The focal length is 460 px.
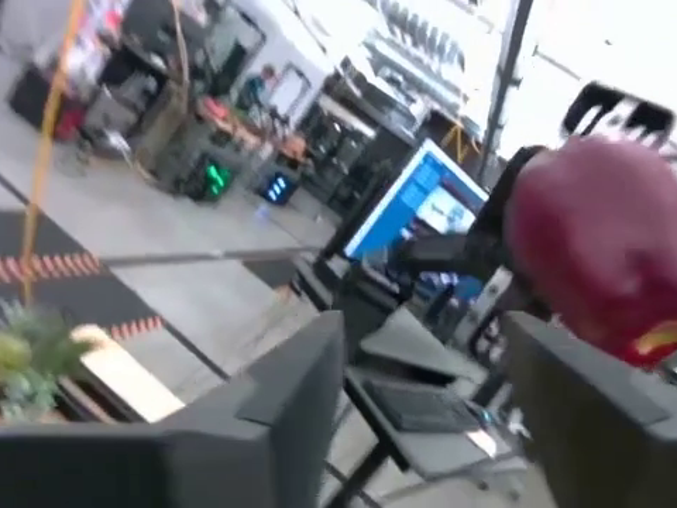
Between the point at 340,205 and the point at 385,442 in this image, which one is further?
the point at 340,205

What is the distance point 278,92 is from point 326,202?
51.83 inches

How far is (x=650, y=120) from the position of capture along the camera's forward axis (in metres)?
0.245

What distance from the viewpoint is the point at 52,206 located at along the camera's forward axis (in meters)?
2.987

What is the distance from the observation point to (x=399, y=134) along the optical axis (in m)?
5.033

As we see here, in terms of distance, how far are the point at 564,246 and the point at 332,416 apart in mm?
106

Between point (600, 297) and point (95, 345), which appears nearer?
point (600, 297)

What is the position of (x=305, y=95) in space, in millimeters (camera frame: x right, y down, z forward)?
(-355, -1759, 5122)

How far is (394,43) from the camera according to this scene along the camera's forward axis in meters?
4.781

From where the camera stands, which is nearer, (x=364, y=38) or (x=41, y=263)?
(x=41, y=263)

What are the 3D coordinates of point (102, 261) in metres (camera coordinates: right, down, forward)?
(-1.370, 0.045, 2.788)

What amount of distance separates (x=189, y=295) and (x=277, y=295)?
104.4cm

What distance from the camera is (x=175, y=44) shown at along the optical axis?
433.4 cm

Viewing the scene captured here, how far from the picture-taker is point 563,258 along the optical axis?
0.153 meters

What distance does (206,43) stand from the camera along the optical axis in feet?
15.262

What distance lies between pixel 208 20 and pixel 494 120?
2940 millimetres

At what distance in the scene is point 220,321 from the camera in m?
3.036

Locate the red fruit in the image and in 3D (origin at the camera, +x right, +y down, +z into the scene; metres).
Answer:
(614, 254), at (0.091, 0.000, 0.142)
